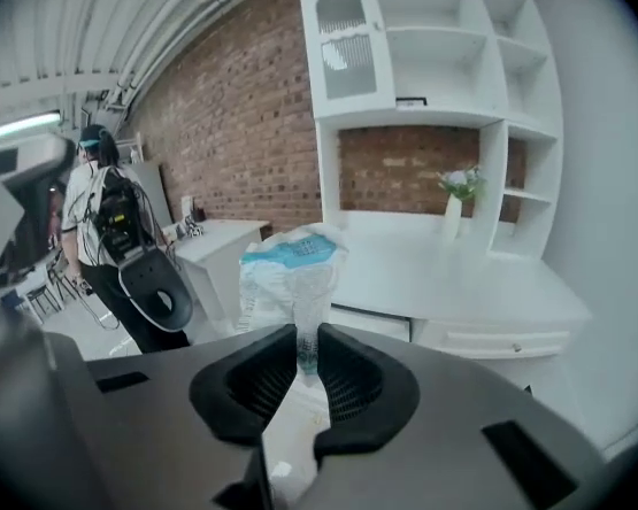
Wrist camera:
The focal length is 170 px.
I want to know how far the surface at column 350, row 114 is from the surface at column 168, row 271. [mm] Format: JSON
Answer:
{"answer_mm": 1137}
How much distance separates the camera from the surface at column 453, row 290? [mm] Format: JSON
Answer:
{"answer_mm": 431}
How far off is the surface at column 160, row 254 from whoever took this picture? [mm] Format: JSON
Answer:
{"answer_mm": 703}
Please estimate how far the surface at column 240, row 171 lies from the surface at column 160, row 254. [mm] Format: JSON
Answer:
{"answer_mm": 780}
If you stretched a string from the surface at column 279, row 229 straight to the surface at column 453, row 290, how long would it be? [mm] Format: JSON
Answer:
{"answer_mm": 1075}
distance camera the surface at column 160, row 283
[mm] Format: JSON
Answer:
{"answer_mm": 743}
